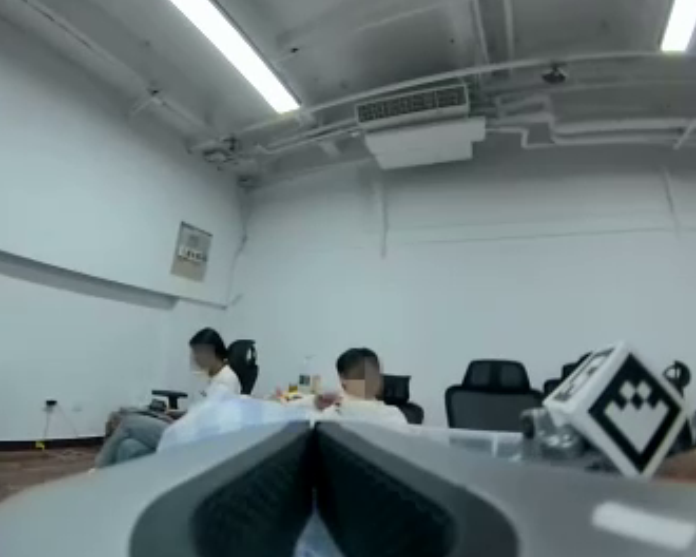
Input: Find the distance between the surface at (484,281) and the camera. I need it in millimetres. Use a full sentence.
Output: The camera sees the surface at (484,281) at a depth of 2608 mm.
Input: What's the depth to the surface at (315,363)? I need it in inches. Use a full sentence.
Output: The estimated depth of the surface at (315,363) from the camera is 114.7 in.
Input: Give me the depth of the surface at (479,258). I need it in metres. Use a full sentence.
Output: From where the picture was taken, the surface at (479,258) is about 2.659 m away.
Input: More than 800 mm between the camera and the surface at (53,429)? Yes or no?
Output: yes
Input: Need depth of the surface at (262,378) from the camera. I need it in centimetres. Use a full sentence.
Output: The distance from the camera to the surface at (262,378) is 304.7 cm.
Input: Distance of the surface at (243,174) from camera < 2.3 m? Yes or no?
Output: no
